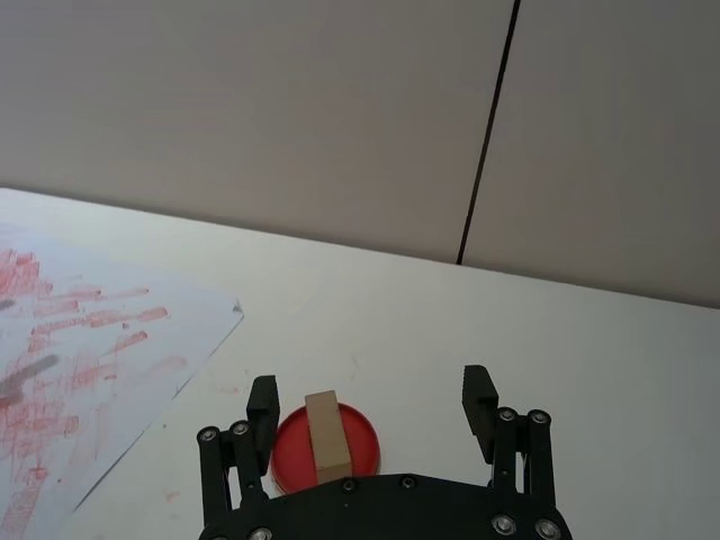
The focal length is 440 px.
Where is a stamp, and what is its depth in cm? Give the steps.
Pixel: (325, 433)
Opposite edges: (310, 440), (345, 433)
Apparent size = √((345 − 310)² + (440 − 433)²) = 36 px
Actual size ≈ 1.9 cm
Distance = focal length × actual size / apparent size = 440 × 1.9 / 36 = 23.2 cm
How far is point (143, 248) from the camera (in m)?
0.428
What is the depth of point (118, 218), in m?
0.465
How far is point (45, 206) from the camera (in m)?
0.475
